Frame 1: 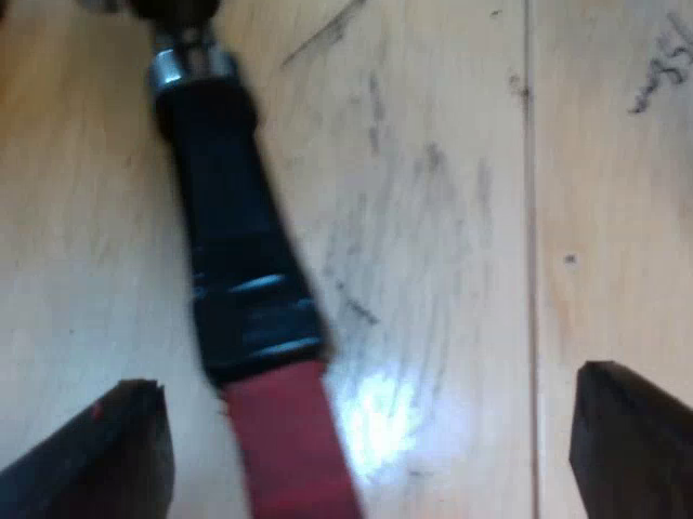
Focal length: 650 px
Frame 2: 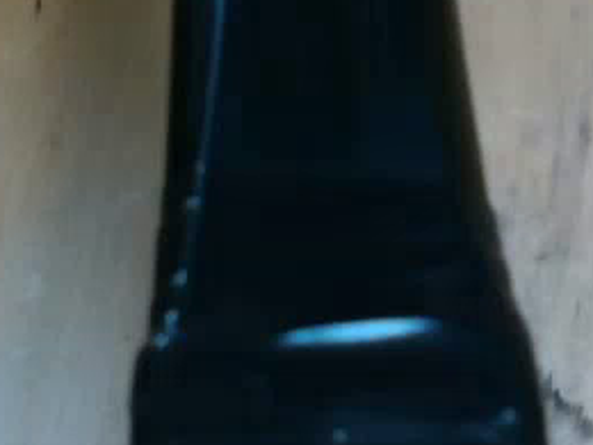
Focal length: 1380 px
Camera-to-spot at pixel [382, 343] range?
Around 0.087 m
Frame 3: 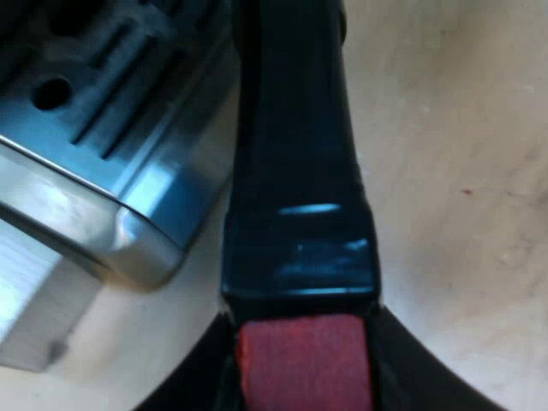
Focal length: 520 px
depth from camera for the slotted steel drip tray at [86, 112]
Around 0.237 m
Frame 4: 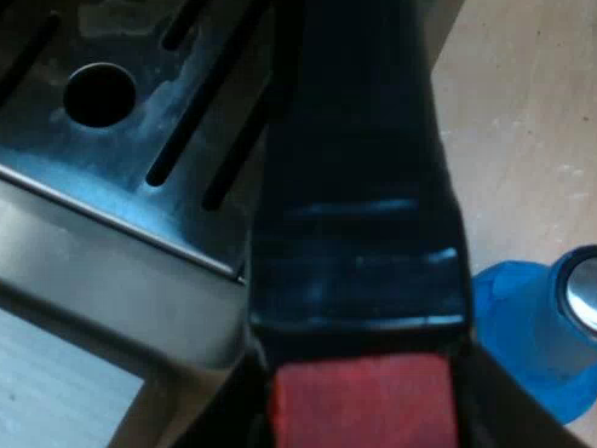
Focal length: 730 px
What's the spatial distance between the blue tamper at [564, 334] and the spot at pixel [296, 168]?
Around 0.105 m
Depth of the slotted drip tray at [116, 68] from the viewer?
Around 0.201 m
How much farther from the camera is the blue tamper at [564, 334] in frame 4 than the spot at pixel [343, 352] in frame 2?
0.082 m
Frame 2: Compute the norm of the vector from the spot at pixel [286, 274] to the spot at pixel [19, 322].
Around 0.153 m
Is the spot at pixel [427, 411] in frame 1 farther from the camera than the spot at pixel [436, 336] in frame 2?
Yes
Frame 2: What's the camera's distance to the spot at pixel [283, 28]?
Around 0.099 m
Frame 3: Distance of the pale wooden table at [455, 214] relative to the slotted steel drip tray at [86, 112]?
Around 0.189 m
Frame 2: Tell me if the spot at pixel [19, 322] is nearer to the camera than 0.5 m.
Yes
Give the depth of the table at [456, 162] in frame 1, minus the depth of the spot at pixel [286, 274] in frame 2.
0.204 m
